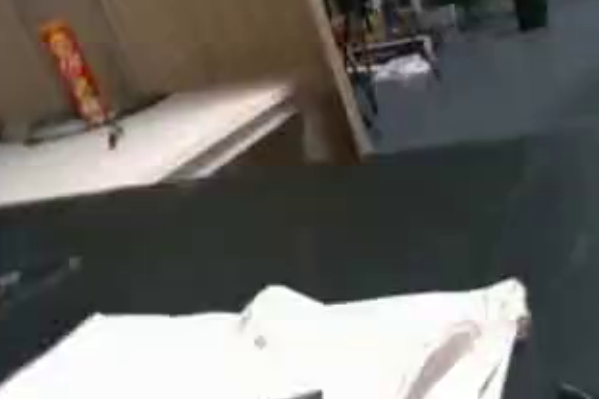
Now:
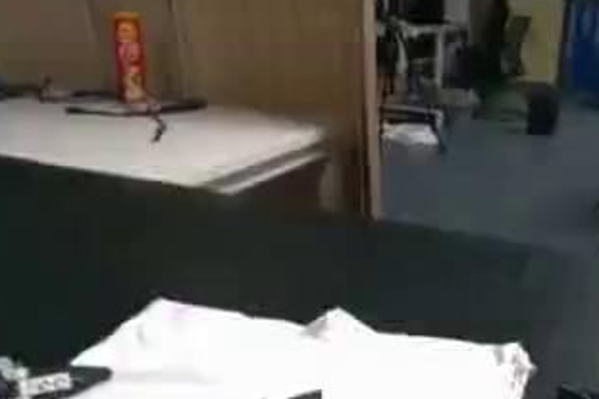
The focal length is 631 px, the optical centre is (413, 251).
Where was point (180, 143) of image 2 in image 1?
[138, 143]
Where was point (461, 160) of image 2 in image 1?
[456, 79]
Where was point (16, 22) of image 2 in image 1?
out of view
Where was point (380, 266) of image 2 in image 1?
[355, 212]
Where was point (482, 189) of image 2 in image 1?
[488, 102]
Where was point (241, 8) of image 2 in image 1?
out of view
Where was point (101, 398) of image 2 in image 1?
out of view
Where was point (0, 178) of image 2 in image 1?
out of view
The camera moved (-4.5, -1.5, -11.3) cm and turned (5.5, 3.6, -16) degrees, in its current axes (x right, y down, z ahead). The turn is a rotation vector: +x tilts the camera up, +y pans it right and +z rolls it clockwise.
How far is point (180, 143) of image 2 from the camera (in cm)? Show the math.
Match in image 1: (138, 143)
Lens distortion: small
With the camera's turn undone = (138, 143) rotated by (-5.5, -3.6, 16) degrees = (128, 124)
Shift in x = 128 - 180 = -52 px
Pixels from centre = 128 - 413 = -285 px
Depth = (focal length * move right - pixels from centre * move ahead) / shift = (631 * (-4.5) - (-285) * (-11.3)) / (-52) = (-2839.5 - 3220.5) / (-52) = -6060 / (-52) = 116.5 cm
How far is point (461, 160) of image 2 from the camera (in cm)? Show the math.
Match in image 1: (456, 79)
Lens distortion: small
With the camera's turn undone = (456, 79) rotated by (-5.5, -3.6, 16) degrees = (453, 155)
Shift in x = 453 - 461 = -8 px, too small to triangulate
Depth: about 461.8 cm
